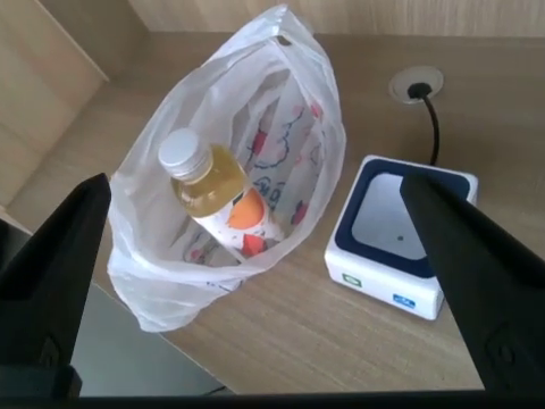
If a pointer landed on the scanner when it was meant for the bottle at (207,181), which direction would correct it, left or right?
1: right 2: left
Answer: 2
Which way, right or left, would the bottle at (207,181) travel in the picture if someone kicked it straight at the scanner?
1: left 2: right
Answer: 2
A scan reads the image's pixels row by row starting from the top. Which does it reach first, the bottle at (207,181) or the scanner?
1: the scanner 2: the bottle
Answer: 2
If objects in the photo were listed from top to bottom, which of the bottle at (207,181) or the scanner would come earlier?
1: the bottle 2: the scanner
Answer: 1
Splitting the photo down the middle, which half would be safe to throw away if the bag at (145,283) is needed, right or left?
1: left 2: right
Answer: 2
